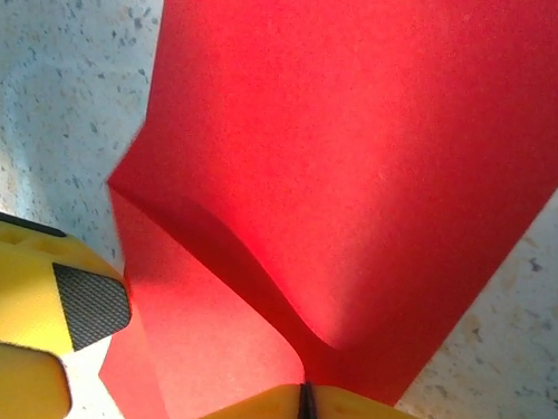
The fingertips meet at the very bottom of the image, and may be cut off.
Prompt: For the tool to point directly at the red paper at [357, 137], does it move up or down in the camera picture?
Response: Up

Prompt: how far left or right do the fingers have to go to be in line with the red paper at [357, 137]
Roughly is fine. Write numbers in words.
Response: One centimetre to the right

